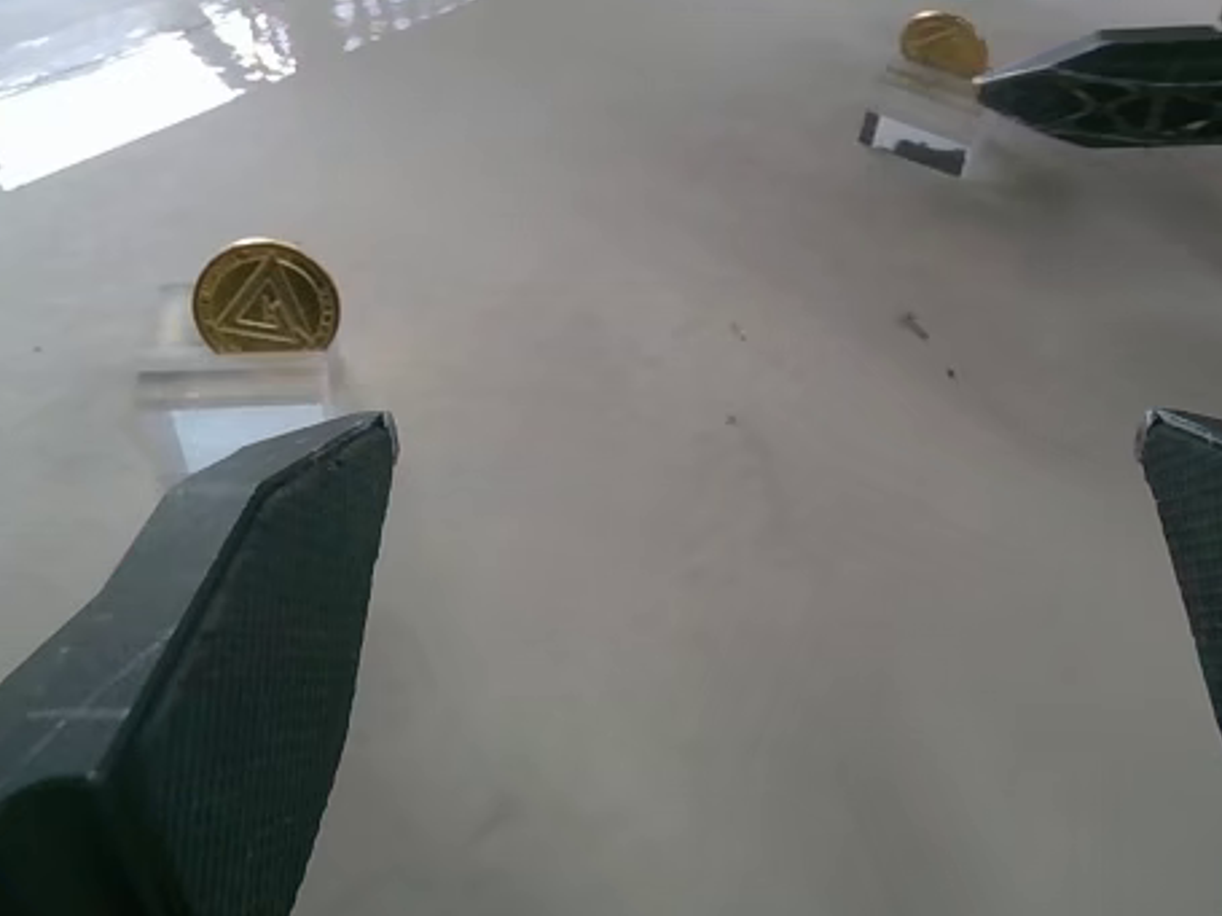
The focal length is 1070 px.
> Determine the physical width of the gold coin at [261, 296].
About 23 mm across.
> How far off is the gold coin at [261, 296] from whoever took this picture?
It's roughly 182 mm from the lens.
